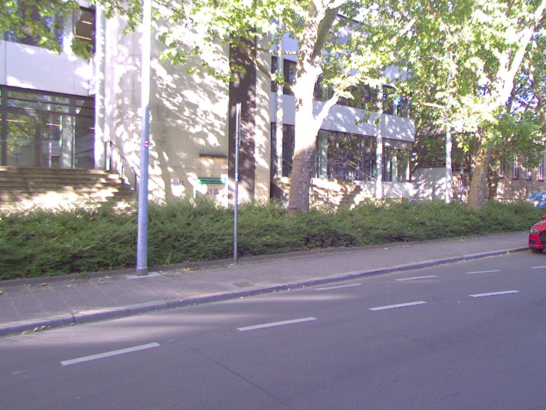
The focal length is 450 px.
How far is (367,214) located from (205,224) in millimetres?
5856

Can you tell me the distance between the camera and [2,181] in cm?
1382

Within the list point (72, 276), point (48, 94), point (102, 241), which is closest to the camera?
point (72, 276)

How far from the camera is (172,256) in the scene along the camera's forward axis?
28.9ft

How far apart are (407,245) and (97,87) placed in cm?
1206

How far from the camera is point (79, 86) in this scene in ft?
64.7

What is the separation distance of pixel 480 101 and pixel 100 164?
44.8ft

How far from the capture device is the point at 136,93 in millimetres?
16701

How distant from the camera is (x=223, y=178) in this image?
18.5m

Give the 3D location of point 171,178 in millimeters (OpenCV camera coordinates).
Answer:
(-3841, -978, 17189)

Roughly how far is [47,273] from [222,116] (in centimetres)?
1192

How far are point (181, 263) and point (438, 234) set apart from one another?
8832 millimetres

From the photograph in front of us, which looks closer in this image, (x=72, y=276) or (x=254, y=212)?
(x=72, y=276)

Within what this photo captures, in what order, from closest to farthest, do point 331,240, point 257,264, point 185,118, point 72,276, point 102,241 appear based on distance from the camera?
1. point 72,276
2. point 102,241
3. point 257,264
4. point 331,240
5. point 185,118

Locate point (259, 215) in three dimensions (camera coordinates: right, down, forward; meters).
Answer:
(-0.31, 0.25, 11.00)

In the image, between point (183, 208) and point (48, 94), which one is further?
point (48, 94)

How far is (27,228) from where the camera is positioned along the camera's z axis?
8055mm

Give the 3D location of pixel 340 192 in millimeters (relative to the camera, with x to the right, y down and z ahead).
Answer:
(3292, -593, 21524)

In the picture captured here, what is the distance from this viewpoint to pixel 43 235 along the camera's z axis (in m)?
8.00

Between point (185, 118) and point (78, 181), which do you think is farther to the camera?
point (185, 118)

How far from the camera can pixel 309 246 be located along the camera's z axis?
11.0m

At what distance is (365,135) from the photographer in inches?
1442

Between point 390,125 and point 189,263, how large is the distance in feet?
86.8
